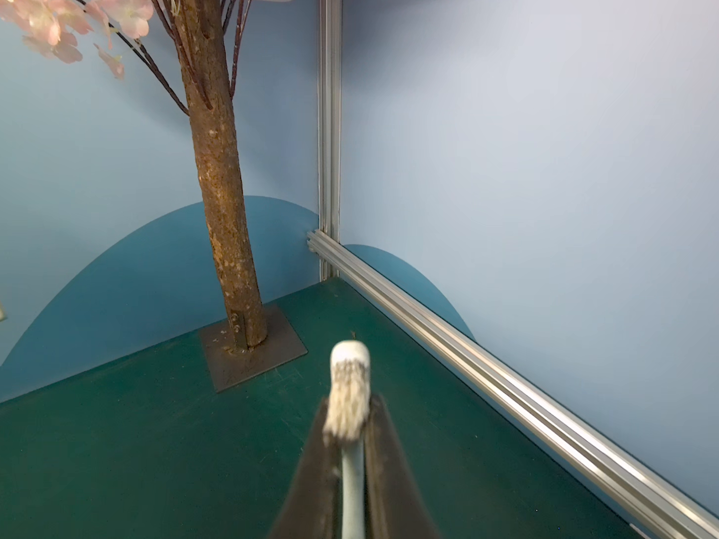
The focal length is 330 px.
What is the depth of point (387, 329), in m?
0.616
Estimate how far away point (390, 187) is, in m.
0.573
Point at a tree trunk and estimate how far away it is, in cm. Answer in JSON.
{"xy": [201, 14], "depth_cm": 35.0}
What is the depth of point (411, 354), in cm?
56.1
